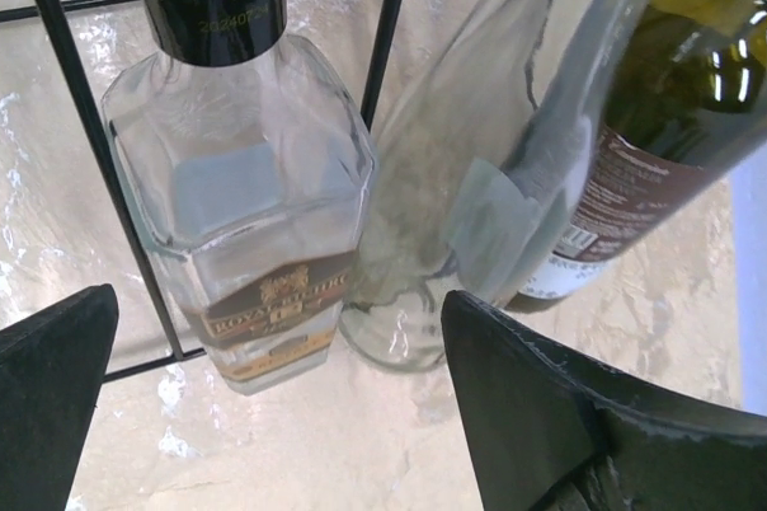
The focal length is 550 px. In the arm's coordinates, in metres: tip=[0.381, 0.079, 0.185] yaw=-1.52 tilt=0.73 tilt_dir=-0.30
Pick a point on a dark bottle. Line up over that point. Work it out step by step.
Dark bottle: pixel (687, 92)
Spot straight below the gripper: (267, 285)
Offset right in the image: about 0.144 m
Offset up in the image: about 0.060 m
Image right, in the arm's axes = (cos(yaw), sin(yaw)) = (cos(-1.52), sin(-1.52)) = (0.051, -0.999)
Image up, in the arm's axes = (-sin(yaw), cos(yaw)) = (0.999, 0.051)
Move = offset right * image right + offset up * image up = 0.144 * (0.051, -0.999) + 0.060 * (0.999, 0.051) = (0.067, -0.141) m
Goal = tip + move = (0.381, 0.079) + (0.067, -0.141) = (0.448, -0.062) m
Distance to move = sqrt(0.067^2 + (-0.141)^2) = 0.156 m
Lined up already (within 0.02 m)? 0.156 >= 0.02, so no
